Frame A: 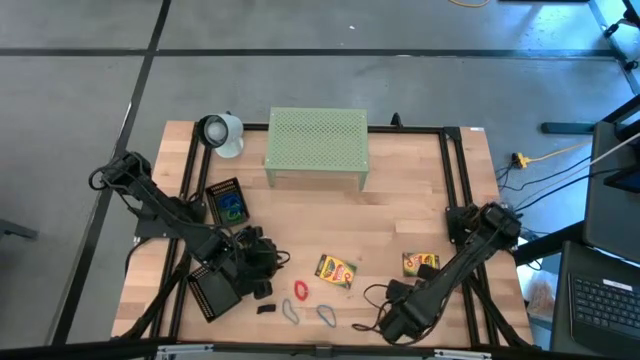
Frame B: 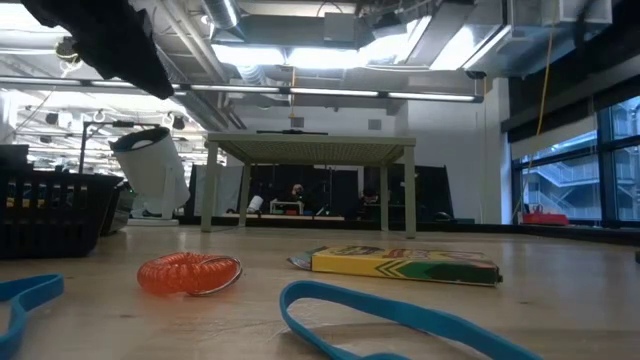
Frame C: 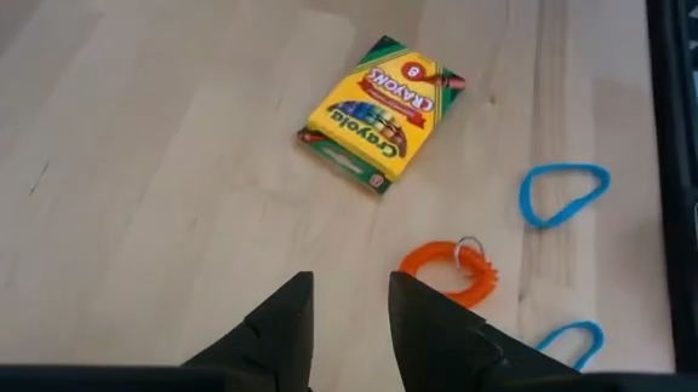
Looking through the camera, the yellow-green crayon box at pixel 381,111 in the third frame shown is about 26.4 cm away.
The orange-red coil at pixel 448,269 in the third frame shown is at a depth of 23.6 cm.
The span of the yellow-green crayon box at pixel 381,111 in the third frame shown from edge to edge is 7.2 cm.
